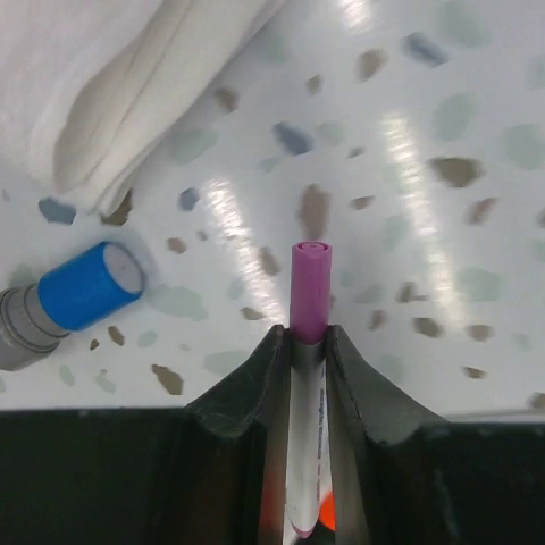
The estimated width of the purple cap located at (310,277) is 1.2 cm.
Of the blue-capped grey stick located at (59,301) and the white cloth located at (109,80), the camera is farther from the blue-capped grey stick.
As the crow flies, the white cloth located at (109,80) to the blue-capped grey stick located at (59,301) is 8.5 cm.
